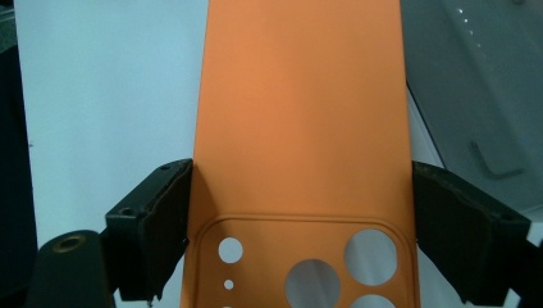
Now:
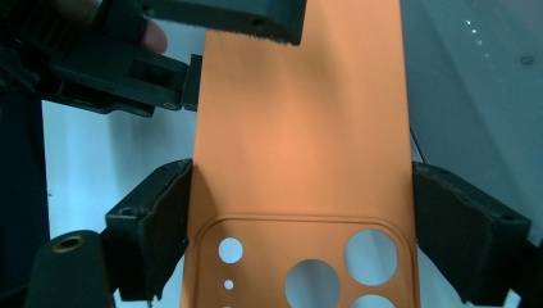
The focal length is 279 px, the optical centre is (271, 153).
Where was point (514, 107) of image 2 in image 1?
[507, 48]
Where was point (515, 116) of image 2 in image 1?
[508, 56]
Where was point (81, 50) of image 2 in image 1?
moved
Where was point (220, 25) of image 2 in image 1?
moved
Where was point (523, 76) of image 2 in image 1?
[516, 17]
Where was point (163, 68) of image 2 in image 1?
moved
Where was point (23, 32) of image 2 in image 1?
out of view
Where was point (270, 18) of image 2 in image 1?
moved
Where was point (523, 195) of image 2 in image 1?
[515, 133]
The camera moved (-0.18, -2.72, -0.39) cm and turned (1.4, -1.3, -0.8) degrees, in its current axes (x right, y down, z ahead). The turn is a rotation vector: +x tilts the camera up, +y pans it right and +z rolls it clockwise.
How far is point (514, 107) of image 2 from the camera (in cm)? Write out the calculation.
In image 1: (507, 48)
Lens distortion: small
Without the rotation = (507, 48) rotated by (-1.4, 1.3, 0.8) degrees = (517, 57)
Parallax in y = 57 - 107 = -50 px
Pixels from centre = 57 - 153 = -96 px
Depth = (focal length * move down - pixels from centre * move ahead) / parallax = (279 * (-2.72) - (-96) * (-0.39)) / (-50) = (-758.88 - 37.44) / (-50) = -796.32 / (-50) = 15.9 cm
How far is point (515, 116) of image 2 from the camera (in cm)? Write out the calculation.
In image 1: (508, 56)
Lens distortion: small
Without the rotation = (508, 56) rotated by (-1.4, 1.3, 0.8) degrees = (518, 65)
Parallax in y = 65 - 116 = -51 px
Pixels from centre = 65 - 153 = -88 px
Depth = (focal length * move down - pixels from centre * move ahead) / parallax = (279 * (-2.72) - (-88) * (-0.39)) / (-51) = (-758.88 - 34.32) / (-51) = -793.2 / (-51) = 15.6 cm
